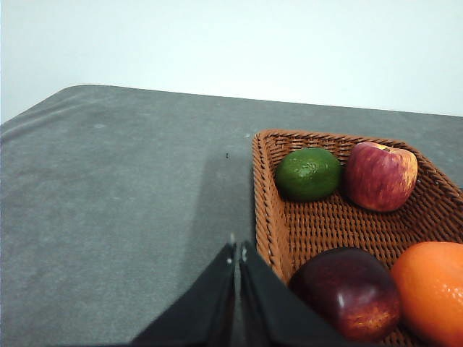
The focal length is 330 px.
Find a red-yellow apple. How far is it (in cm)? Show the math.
Pixel: (380, 173)
Opposite edges: (372, 210), (386, 146)
Apparent span = √((386 − 372)² + (210 − 146)²) = 66 px
Physical span ≈ 6.8 cm
Depth = focal length × physical span / apparent span = 330 × 6.8 / 66 = 34.0 cm
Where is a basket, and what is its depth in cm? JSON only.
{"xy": [293, 230], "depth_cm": 32.3}
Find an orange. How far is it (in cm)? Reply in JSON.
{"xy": [427, 272], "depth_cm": 21.3}
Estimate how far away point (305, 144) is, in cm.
40.7
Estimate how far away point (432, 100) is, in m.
0.73
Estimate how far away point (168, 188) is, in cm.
39.0
